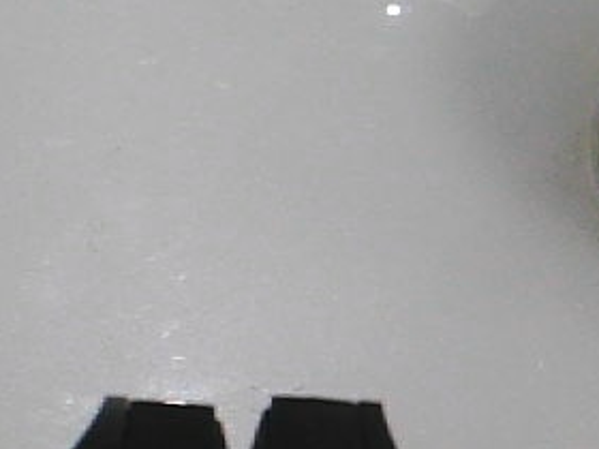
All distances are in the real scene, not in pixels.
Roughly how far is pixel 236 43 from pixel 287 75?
0.032 metres

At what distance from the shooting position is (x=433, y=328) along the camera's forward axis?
38.5 centimetres

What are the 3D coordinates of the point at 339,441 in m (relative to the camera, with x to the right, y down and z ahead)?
(0.004, 0.022, 0.107)

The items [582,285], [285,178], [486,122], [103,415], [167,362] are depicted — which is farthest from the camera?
[486,122]

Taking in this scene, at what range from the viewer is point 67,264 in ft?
1.286

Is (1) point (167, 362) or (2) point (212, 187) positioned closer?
(1) point (167, 362)

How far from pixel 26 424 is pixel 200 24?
8.91 inches

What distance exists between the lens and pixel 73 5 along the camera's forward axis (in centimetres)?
50.1

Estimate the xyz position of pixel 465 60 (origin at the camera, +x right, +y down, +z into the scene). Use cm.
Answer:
(7.6, -7.6, 49.2)

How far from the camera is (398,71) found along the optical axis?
48.2 centimetres

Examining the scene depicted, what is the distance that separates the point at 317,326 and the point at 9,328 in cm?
11.1

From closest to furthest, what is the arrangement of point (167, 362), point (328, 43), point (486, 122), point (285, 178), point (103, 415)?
point (103, 415) < point (167, 362) < point (285, 178) < point (486, 122) < point (328, 43)

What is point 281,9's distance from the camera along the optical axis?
509mm

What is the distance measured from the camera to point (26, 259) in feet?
1.287

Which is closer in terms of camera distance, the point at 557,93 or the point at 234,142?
the point at 234,142

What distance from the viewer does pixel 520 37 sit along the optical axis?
1.659 ft

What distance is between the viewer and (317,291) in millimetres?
392

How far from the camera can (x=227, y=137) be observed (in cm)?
44.5

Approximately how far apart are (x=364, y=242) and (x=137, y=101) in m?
0.123

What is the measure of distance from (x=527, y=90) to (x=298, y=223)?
135mm

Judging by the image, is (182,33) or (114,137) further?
(182,33)

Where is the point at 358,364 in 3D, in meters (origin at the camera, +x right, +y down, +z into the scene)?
(0.021, 0.050, 0.371)

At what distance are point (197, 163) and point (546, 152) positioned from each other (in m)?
0.148
